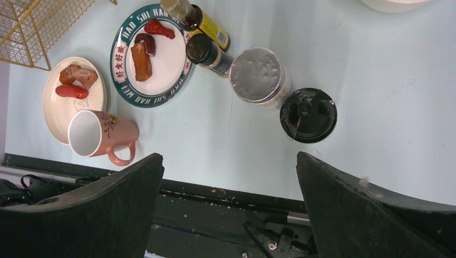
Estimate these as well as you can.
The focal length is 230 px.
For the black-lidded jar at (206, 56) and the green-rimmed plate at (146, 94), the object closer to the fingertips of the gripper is the black-lidded jar.
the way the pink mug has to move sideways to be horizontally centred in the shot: right.
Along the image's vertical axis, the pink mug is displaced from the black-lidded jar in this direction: down.
